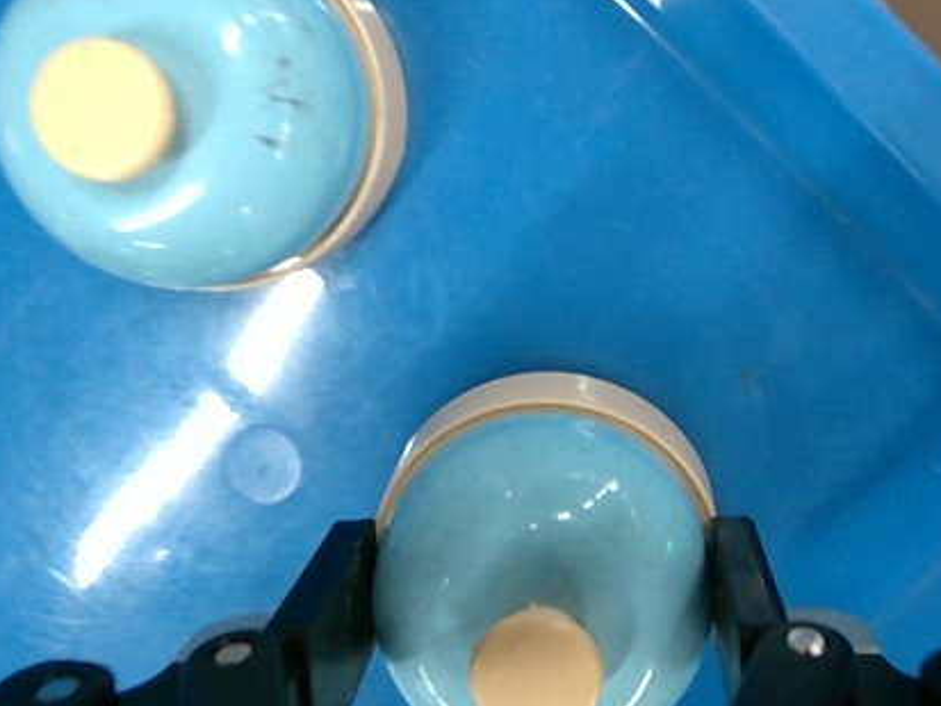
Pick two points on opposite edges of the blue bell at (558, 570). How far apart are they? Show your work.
Physical size ≈ 5.3 cm
Opposite edges: (377, 565), (708, 575)
Apparent size = sqrt((708 - 377)^2 + (575 - 565)^2) = 331 px
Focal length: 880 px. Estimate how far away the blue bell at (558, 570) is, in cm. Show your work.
Depth = focal length * physical size / apparent size = 880 * 5.3 / 331 = 14.1 cm
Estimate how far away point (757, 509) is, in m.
0.171
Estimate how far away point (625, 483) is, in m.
0.138
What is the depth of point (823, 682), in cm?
10.5
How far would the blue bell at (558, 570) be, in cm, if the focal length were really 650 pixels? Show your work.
Depth = focal length * physical size / apparent size = 650 * 5.3 / 331 = 10.4 cm
